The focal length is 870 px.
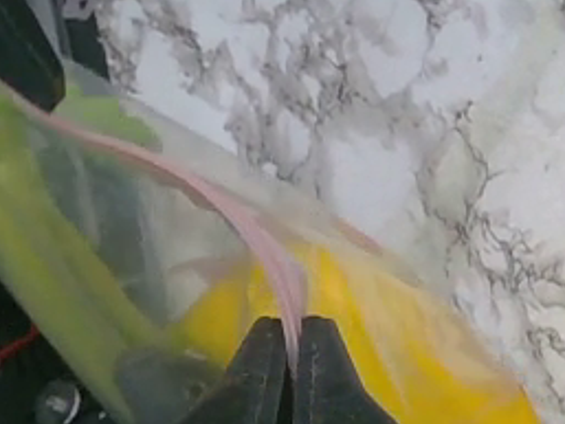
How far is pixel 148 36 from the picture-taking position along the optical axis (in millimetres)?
646

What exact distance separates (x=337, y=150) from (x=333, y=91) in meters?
0.04

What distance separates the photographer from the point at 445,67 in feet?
1.76

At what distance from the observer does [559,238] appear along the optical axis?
462 millimetres

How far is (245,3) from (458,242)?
253mm

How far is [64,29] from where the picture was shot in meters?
0.70

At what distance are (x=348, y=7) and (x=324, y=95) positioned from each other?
0.229 ft

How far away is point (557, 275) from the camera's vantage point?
453 millimetres

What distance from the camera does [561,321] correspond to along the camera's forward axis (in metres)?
0.44

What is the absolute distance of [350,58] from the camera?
56.8cm

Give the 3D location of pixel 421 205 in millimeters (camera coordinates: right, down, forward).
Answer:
(81, -4, 502)

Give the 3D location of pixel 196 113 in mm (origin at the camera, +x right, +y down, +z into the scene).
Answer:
(-58, -68, 596)

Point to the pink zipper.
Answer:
(253, 240)

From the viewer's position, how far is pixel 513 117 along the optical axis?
504 millimetres
